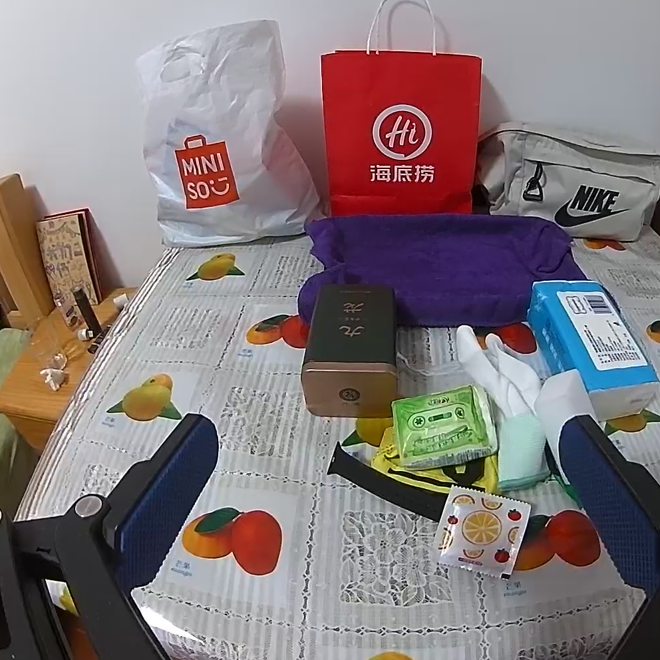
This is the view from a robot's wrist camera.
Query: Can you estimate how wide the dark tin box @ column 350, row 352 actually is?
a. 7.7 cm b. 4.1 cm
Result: a. 7.7 cm
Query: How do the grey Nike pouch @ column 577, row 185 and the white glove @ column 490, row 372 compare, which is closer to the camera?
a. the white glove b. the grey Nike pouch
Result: a. the white glove
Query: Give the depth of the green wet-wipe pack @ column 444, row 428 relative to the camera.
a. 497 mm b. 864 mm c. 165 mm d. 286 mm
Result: d. 286 mm
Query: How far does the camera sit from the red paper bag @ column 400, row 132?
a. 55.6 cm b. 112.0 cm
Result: a. 55.6 cm
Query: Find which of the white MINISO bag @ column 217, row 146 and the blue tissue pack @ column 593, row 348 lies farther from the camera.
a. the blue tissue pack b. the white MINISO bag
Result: b. the white MINISO bag
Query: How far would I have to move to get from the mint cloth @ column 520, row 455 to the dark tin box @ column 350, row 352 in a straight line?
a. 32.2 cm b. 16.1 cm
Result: b. 16.1 cm
